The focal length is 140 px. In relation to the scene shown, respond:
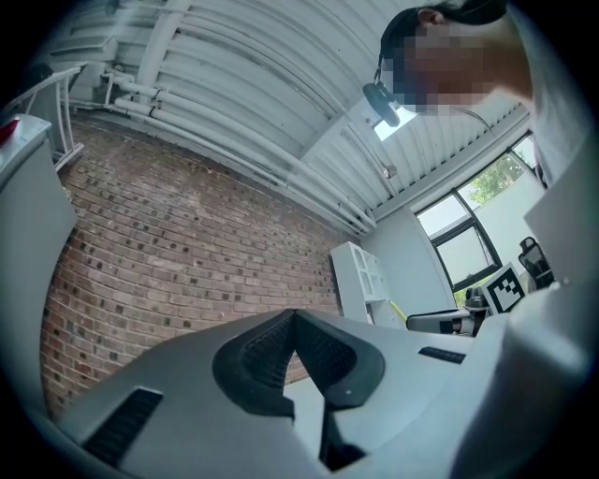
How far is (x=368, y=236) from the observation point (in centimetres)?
269.8

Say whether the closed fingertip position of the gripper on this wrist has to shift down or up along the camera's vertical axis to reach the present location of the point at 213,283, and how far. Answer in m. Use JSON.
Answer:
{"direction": "down", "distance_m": 0.215}

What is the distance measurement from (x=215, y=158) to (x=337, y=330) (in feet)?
5.466

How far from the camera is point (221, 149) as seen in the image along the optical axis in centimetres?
106.4

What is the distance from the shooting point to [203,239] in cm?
82.7

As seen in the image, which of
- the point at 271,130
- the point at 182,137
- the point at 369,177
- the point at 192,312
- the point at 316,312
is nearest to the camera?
the point at 316,312

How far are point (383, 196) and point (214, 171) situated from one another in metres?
2.761

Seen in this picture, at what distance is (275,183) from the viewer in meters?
1.656

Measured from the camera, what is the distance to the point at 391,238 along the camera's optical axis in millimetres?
2326

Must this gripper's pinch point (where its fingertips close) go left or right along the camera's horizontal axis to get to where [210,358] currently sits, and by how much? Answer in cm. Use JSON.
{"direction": "left", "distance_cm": 4.6}

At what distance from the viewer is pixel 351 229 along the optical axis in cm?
265.4

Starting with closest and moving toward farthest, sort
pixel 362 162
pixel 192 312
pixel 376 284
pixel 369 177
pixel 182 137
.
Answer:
pixel 192 312 < pixel 182 137 < pixel 376 284 < pixel 362 162 < pixel 369 177

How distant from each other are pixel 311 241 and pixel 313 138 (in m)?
1.209

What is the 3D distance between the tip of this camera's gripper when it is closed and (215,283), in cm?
84.9

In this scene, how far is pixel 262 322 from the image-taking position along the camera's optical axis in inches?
3.35

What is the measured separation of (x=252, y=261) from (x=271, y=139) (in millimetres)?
1383

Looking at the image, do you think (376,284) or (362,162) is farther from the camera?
(362,162)

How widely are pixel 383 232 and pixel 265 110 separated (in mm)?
2685

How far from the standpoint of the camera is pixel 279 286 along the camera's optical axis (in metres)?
1.055

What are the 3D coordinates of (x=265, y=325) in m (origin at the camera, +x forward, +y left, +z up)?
(0.081, 0.021, -0.055)

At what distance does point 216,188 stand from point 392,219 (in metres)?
2.860

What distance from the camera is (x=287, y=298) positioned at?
1.050m

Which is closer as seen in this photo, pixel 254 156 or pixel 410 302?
pixel 254 156

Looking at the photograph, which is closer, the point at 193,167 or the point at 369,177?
the point at 193,167

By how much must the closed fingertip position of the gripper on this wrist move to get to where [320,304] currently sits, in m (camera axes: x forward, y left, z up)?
(1.138, -0.203, -0.564)

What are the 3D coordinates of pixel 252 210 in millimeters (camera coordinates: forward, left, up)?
(1235, 417, 257)

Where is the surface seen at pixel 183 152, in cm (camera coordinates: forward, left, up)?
(96.8, 105.5, 79.9)
